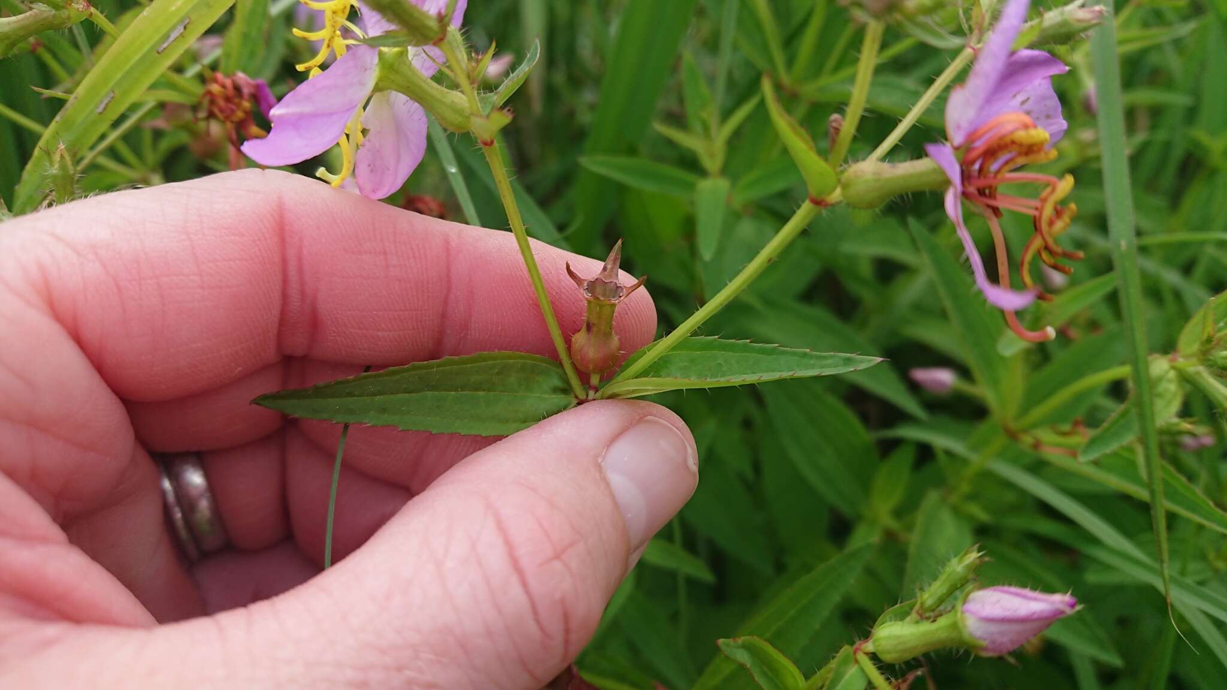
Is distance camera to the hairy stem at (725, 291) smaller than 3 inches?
No.
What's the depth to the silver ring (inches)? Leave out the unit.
6.9
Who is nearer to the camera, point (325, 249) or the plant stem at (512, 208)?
plant stem at (512, 208)
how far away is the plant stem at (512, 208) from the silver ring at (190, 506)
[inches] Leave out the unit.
3.1
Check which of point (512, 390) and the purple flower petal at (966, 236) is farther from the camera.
point (512, 390)
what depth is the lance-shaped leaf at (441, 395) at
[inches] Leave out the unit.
5.4
